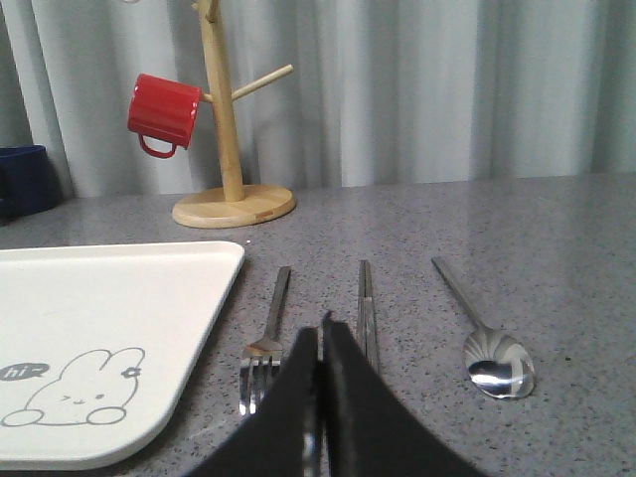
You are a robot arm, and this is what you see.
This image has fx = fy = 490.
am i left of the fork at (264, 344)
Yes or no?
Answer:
no
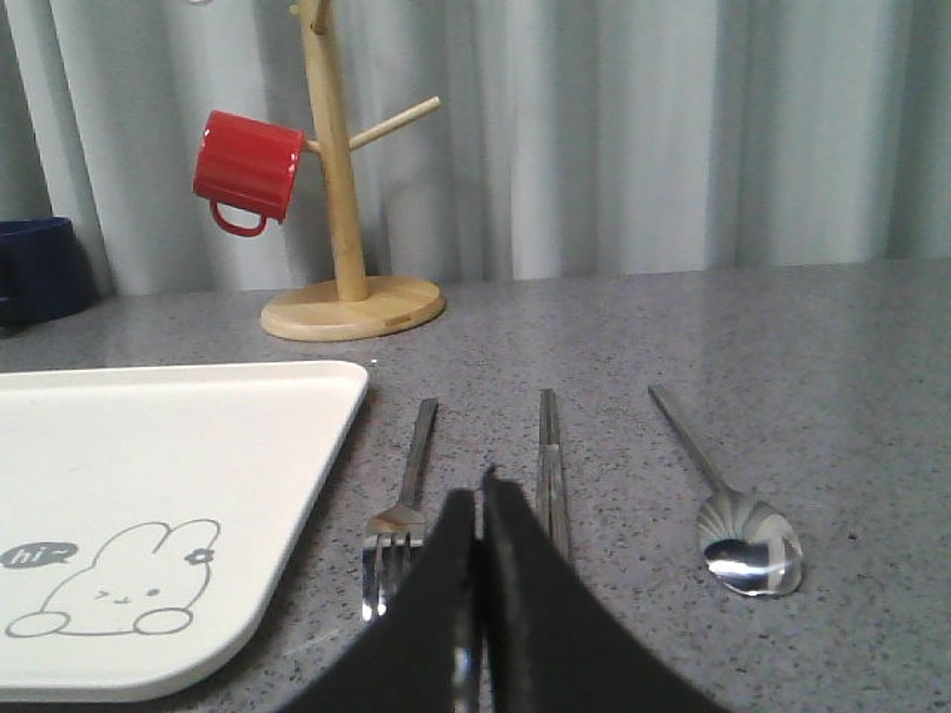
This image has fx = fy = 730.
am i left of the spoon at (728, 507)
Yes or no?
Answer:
yes
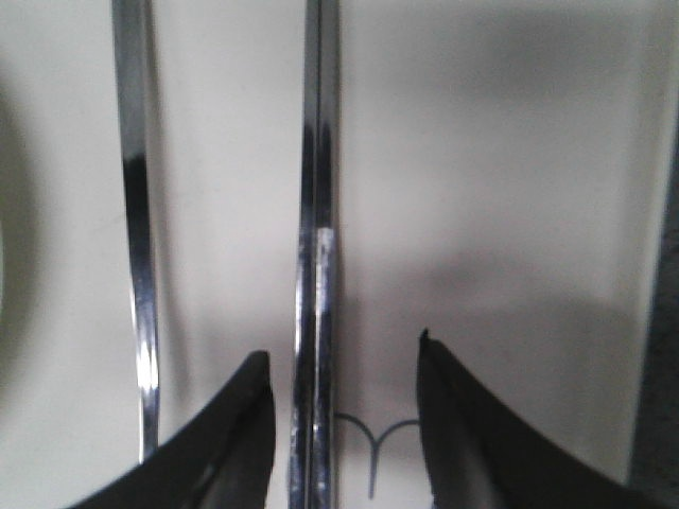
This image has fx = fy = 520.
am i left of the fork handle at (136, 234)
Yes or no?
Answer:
no
